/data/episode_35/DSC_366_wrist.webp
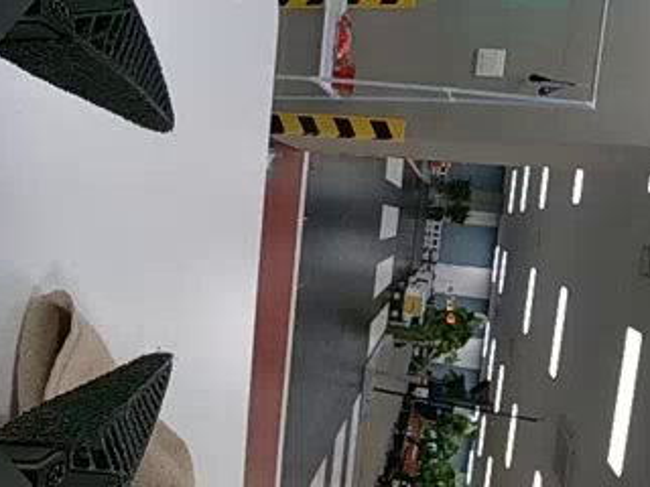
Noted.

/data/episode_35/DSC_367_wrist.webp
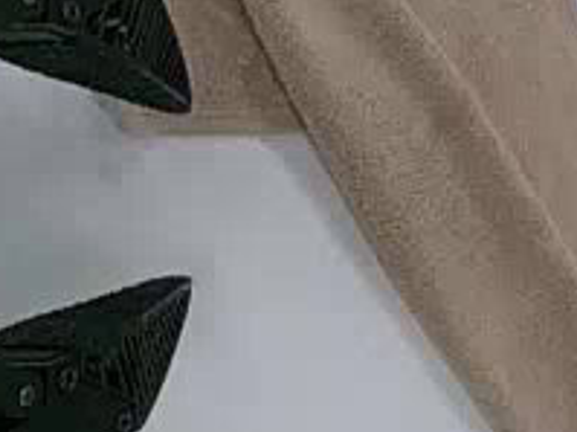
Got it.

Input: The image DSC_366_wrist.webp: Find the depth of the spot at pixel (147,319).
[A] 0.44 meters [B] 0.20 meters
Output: [A] 0.44 meters
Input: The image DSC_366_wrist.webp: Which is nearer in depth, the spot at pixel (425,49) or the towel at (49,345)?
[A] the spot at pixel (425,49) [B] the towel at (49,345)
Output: [B] the towel at (49,345)
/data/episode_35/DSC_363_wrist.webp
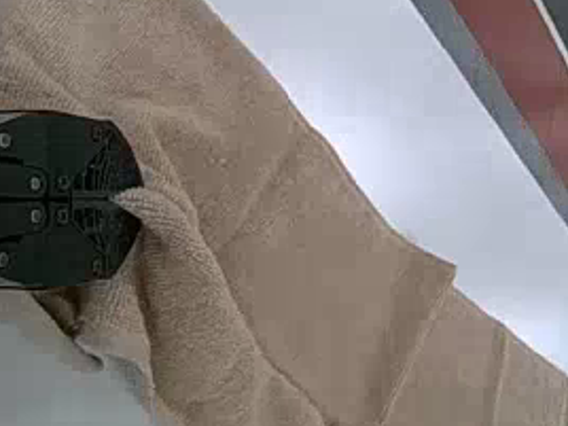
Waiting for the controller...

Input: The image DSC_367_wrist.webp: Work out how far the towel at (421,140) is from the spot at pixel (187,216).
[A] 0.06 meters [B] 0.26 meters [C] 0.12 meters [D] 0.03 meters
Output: [C] 0.12 meters
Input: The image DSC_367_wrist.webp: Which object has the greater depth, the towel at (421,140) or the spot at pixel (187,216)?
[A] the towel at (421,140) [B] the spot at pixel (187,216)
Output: [A] the towel at (421,140)
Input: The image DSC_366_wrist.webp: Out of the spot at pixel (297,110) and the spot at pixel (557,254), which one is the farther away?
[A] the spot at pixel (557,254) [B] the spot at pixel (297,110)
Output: [A] the spot at pixel (557,254)
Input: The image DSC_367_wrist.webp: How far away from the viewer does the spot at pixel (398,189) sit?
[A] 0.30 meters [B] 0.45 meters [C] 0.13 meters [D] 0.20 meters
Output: [A] 0.30 meters
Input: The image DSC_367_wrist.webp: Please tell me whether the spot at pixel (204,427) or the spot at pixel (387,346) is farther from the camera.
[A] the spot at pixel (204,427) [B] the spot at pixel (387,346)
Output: [B] the spot at pixel (387,346)
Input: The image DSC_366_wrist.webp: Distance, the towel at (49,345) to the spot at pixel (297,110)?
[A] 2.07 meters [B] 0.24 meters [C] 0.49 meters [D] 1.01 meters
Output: [A] 2.07 meters
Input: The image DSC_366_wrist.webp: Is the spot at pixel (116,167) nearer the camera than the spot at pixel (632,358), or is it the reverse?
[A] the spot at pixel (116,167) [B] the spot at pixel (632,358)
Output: [A] the spot at pixel (116,167)
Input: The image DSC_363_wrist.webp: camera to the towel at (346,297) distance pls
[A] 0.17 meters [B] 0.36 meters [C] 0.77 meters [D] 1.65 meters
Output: [B] 0.36 meters
